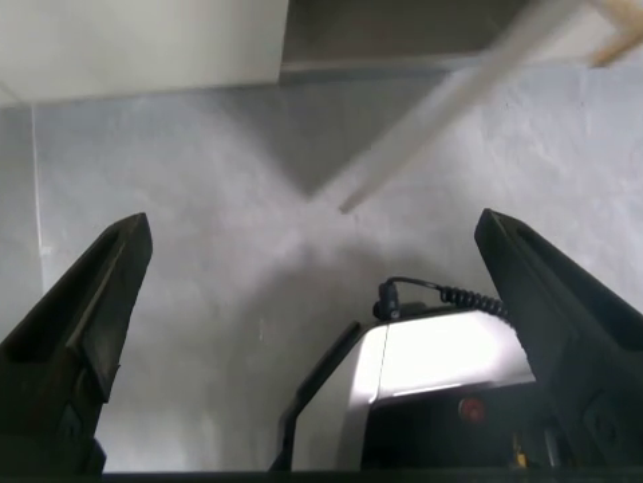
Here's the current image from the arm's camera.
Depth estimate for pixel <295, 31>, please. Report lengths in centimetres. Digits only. 70.8
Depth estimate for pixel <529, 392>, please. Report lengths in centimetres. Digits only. 56.8
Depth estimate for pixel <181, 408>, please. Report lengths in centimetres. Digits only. 72.8
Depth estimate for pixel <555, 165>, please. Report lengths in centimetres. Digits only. 89.0
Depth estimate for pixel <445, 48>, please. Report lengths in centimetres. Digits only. 74.5
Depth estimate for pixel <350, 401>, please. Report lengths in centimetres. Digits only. 51.4
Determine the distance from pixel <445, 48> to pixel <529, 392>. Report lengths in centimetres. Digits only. 54.1
